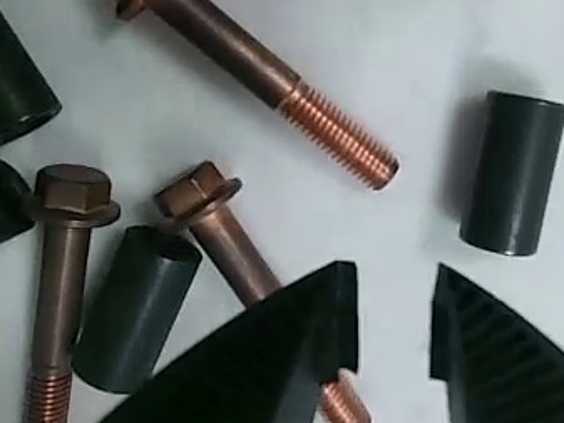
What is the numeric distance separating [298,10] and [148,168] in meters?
0.049

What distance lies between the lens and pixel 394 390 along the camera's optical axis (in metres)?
0.181

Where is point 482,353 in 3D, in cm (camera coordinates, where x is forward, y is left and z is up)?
(11.0, -3.0, -2.1)

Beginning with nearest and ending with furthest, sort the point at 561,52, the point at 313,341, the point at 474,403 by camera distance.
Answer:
the point at 474,403
the point at 313,341
the point at 561,52

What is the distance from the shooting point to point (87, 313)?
7.13 inches

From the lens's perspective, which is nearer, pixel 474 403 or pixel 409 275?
pixel 474 403

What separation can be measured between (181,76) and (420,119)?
0.054 m

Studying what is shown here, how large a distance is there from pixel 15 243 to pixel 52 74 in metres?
0.040

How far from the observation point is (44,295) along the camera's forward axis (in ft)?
0.573

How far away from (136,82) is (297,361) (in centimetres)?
8.8

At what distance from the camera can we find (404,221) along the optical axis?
0.567 ft

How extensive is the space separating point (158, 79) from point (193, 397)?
0.090 m

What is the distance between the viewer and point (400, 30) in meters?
0.165

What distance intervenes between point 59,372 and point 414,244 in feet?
0.275

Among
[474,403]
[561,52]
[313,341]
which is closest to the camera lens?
[474,403]

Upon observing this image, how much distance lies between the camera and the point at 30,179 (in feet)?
0.594

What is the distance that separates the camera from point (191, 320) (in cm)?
18.3

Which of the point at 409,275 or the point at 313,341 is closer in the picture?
the point at 313,341

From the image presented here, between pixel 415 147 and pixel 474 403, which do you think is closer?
pixel 474 403

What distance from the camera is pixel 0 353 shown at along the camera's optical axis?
19.0cm

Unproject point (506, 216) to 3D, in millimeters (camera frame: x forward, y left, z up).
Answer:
(157, -48, -1)

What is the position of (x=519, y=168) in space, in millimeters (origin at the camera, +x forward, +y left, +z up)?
(155, -50, 9)

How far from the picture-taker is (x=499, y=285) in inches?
6.80
